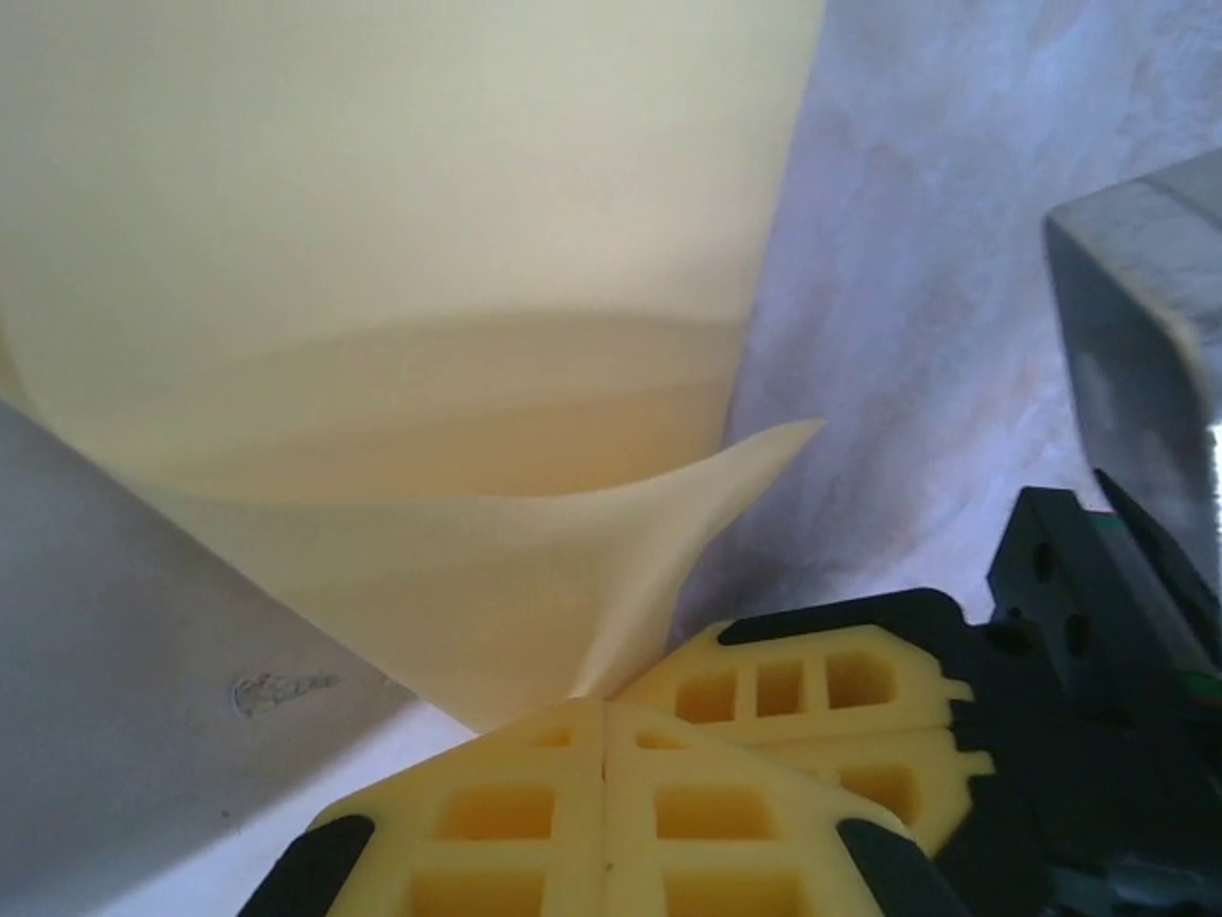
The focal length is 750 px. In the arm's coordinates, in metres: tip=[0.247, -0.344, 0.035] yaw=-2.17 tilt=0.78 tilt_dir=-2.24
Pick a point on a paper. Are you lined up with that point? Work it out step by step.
Paper: at (379, 285)
Going straight down, the gripper lands at: (530, 678)
Offset right in the picture ~ -0.011 m
Offset up in the picture ~ 0.054 m
Picture right, in the arm's axes = (cos(yaw), sin(yaw)) = (cos(-2.17), sin(-2.17)) = (-0.564, -0.826)
Picture up, in the arm's axes = (-sin(yaw), cos(yaw)) = (0.826, -0.564)
Move = offset right * picture right + offset up * picture up = -0.011 * (-0.564, -0.826) + 0.054 * (0.826, -0.564) = (0.051, -0.021) m
Goal = tip + move = (0.247, -0.344) + (0.051, -0.021) = (0.298, -0.365) m
Length of the move = sqrt(0.051**2 + (-0.021)**2) = 0.055 m
Lined up (within 0.02 m)? 0.055 >= 0.02, so no
